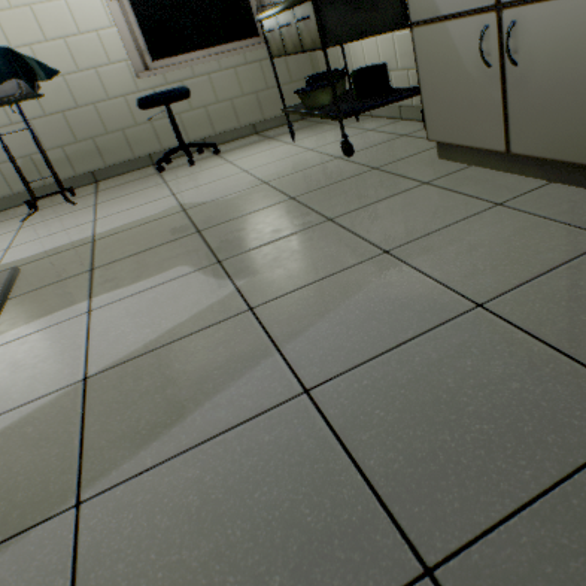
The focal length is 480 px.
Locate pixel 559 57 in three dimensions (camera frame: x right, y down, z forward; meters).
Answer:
(0.89, -0.79, 1.48)

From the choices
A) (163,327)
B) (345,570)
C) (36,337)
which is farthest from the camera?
(36,337)

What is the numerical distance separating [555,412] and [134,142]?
14.5ft

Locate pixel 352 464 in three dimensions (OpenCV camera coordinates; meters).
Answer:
(0.12, 0.32, 0.88)

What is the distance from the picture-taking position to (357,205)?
215cm

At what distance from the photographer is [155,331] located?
5.23ft

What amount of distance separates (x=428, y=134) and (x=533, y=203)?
90cm

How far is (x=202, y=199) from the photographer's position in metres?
3.00

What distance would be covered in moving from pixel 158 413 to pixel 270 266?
756mm

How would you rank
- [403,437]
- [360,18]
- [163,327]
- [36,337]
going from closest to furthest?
[403,437] → [163,327] → [36,337] → [360,18]

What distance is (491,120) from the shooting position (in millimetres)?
1900

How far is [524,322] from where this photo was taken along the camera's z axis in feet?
3.53

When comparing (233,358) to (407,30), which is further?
(407,30)

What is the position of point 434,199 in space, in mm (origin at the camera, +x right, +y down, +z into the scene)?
(606, -398, 1949)

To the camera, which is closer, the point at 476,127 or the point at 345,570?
the point at 345,570

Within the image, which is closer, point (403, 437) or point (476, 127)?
point (403, 437)

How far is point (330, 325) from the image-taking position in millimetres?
1320

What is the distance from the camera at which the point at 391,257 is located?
5.20ft

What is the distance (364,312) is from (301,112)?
2.42m

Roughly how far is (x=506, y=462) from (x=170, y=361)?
95cm

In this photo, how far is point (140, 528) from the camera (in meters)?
0.91

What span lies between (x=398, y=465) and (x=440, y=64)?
1.88 meters

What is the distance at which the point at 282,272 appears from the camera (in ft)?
5.66
